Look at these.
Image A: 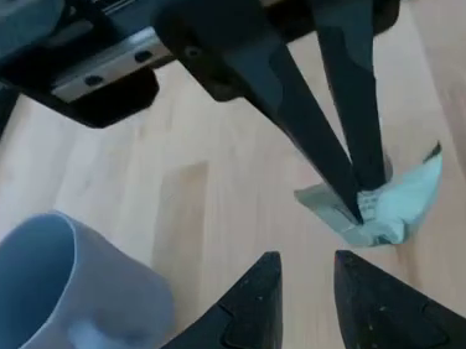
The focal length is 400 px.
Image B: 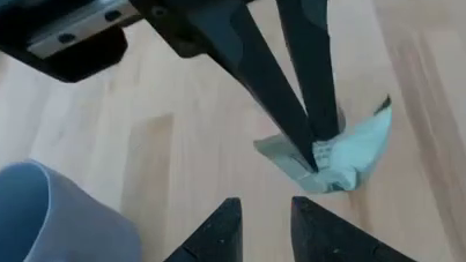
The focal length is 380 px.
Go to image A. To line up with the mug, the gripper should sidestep left.
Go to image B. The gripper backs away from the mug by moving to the right.
